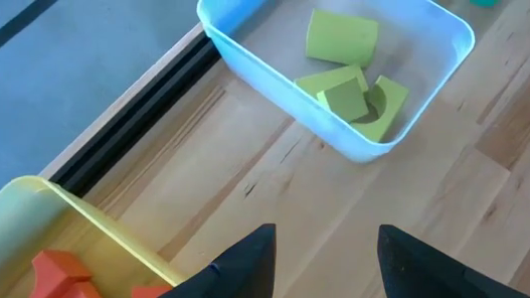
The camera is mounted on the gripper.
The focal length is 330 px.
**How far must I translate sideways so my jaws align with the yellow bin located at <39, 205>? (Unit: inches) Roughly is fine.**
8 in to the left

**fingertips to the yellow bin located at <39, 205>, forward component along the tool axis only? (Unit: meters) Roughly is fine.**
0.12 m

